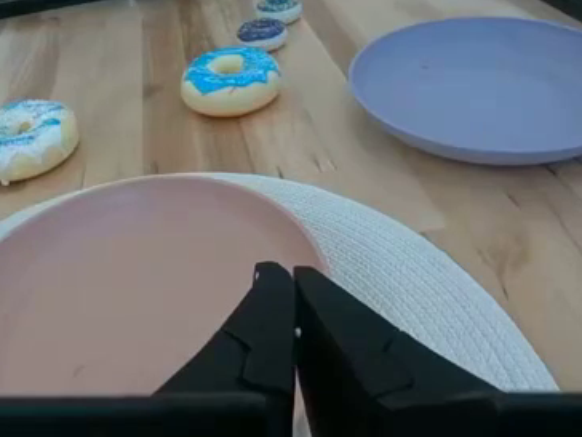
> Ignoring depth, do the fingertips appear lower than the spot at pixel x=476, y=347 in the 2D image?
No.
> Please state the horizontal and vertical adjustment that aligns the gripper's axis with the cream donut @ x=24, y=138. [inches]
6.7 in to the left; 1.6 in down.
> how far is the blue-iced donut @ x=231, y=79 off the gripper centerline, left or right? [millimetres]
19 mm to the left.
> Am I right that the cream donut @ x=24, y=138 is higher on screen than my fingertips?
Yes.
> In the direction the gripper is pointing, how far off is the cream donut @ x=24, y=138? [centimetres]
Approx. 27.6 cm.
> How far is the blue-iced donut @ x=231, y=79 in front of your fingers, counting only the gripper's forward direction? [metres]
Approx. 0.323 m.
